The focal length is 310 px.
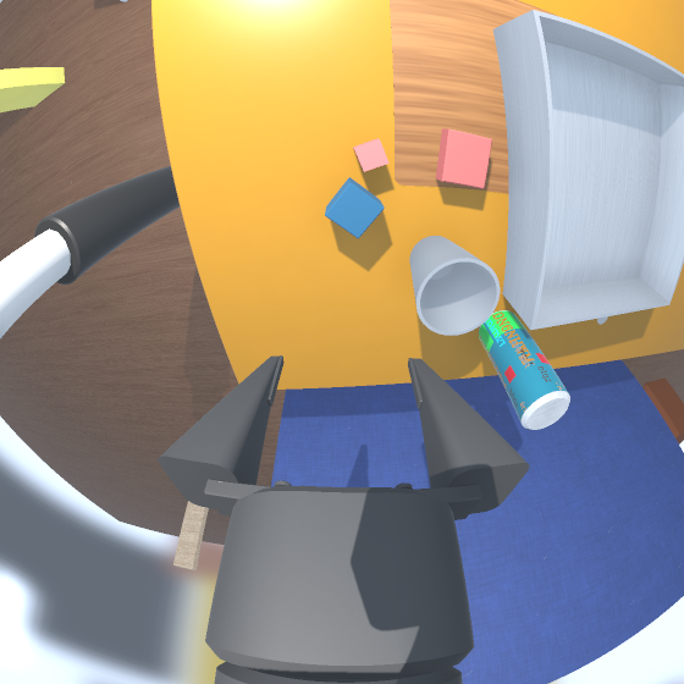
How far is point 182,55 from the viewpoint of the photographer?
15.2 centimetres

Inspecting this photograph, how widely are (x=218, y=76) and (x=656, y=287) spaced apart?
0.537 m

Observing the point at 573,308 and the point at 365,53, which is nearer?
the point at 365,53

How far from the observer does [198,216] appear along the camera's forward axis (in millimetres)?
250

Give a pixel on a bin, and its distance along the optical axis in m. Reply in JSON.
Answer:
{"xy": [594, 172], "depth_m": 0.204}

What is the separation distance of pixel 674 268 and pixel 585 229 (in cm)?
14.5

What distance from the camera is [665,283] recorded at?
225 mm

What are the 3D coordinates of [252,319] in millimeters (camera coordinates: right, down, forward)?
(-98, -25, 325)

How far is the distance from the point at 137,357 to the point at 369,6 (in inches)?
63.12

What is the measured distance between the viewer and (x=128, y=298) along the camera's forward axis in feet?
3.579

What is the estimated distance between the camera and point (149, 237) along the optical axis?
3.064 feet

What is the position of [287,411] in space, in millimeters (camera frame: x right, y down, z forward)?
(-120, 153, 659)

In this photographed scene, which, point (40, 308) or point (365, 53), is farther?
point (40, 308)

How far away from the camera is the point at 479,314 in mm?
237

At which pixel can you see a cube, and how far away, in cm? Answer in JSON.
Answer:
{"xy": [353, 208], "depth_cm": 22.1}

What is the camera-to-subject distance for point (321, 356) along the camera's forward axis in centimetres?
35.8

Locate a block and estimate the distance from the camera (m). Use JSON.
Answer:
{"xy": [370, 154], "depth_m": 0.204}

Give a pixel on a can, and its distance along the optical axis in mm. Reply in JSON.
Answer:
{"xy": [524, 371], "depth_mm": 245}

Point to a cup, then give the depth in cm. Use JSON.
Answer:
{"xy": [452, 286], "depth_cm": 27.5}

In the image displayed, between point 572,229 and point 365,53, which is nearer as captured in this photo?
point 365,53

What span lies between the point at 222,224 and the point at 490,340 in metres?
0.295

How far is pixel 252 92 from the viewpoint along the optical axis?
0.183 meters
